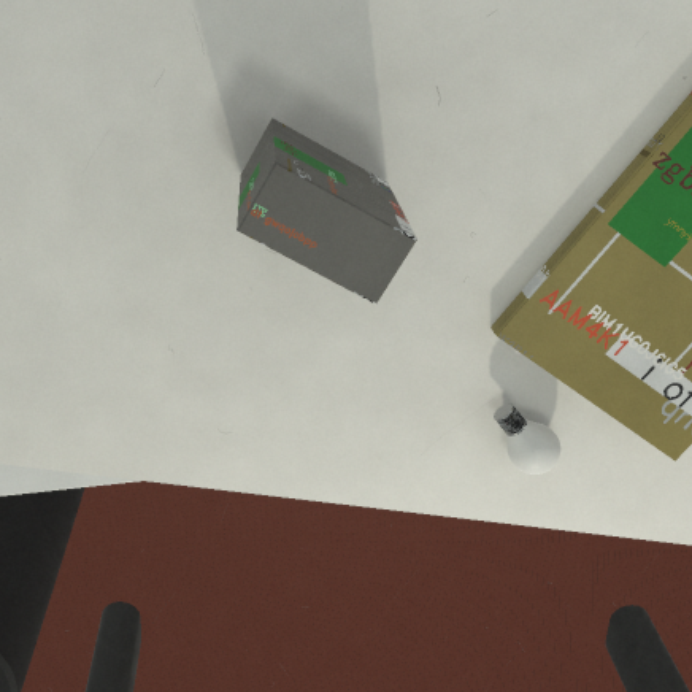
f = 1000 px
Question: If the jaws kept going straight ahead, would they pass within 32 millimetres of point <164, 75>?
(a) Yes
(b) No
Answer: b

Question: If the jaws kept going straight ahead, would they pass within 20 millimetres of the box seen at <322, 211>?
(a) No
(b) Yes
Answer: b

Question: Which way should the end effector shift to line up with the bulb seen at <527, 442>, left or right?
(a) left
(b) right
Answer: b

Question: How far forward of the tool tip is the box seen at <322, 211>, along the tool axis?
(a) 239 millimetres
(b) 100 millimetres
(c) 154 millimetres
Answer: a

